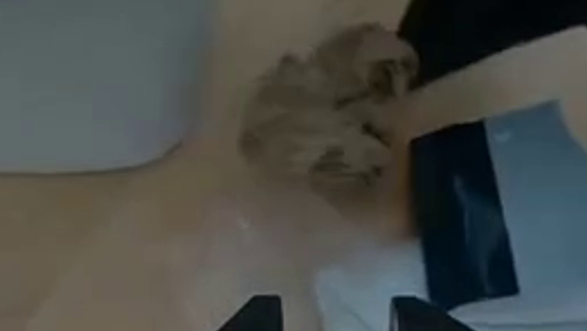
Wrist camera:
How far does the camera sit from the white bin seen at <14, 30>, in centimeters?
About 19.8 cm
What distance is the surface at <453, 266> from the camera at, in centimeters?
About 25.5 cm
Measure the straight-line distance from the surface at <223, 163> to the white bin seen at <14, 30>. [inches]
About 4.4 in
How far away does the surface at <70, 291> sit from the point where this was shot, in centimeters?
About 25.8 cm
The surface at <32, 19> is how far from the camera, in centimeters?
About 19.3 cm
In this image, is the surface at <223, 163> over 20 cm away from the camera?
Yep
